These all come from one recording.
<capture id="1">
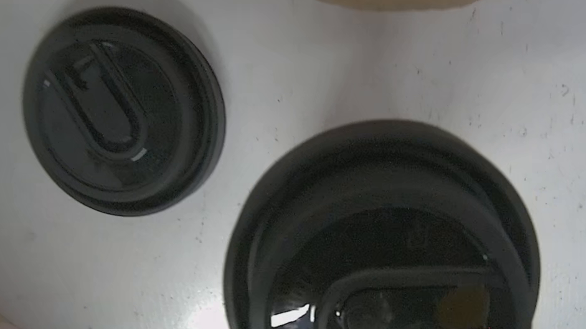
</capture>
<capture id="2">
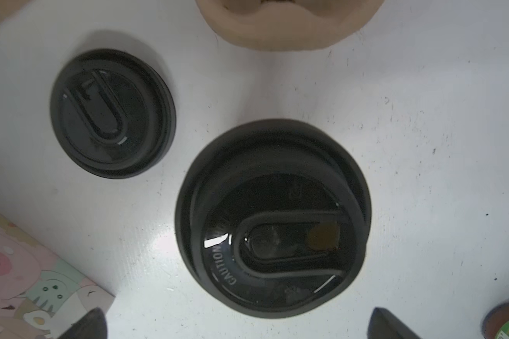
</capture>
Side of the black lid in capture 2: left.
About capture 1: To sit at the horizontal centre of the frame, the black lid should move right.
